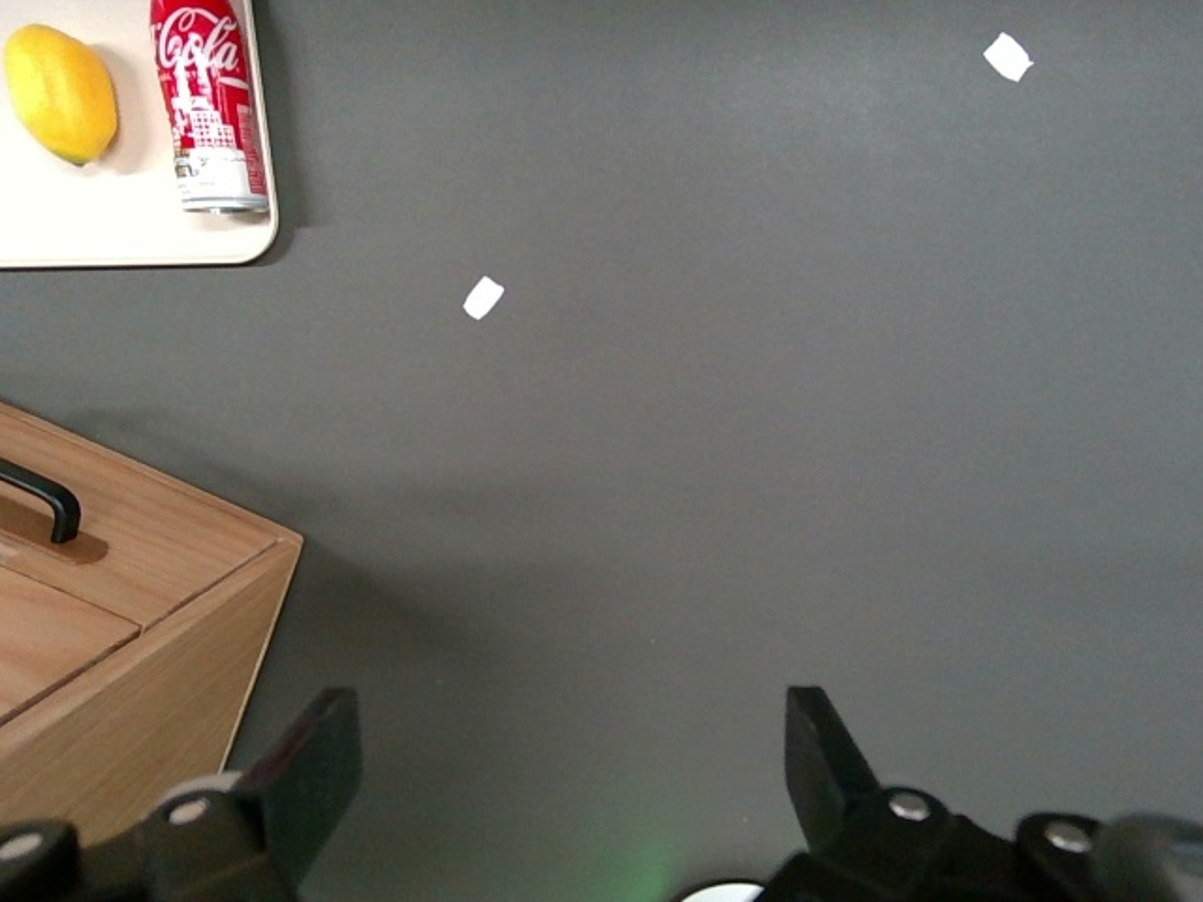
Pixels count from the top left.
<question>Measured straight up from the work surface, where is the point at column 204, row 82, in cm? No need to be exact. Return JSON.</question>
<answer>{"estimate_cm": 5}</answer>
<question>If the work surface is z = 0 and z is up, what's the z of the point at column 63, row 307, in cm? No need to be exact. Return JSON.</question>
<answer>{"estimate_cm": 0}</answer>
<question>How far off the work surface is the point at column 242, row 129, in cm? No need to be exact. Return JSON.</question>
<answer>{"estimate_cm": 3}</answer>
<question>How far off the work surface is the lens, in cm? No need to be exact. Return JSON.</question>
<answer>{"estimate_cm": 52}</answer>
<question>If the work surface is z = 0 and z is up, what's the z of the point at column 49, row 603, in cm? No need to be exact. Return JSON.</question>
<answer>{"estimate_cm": 18}</answer>
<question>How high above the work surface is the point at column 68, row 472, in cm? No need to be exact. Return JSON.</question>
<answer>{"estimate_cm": 6}</answer>
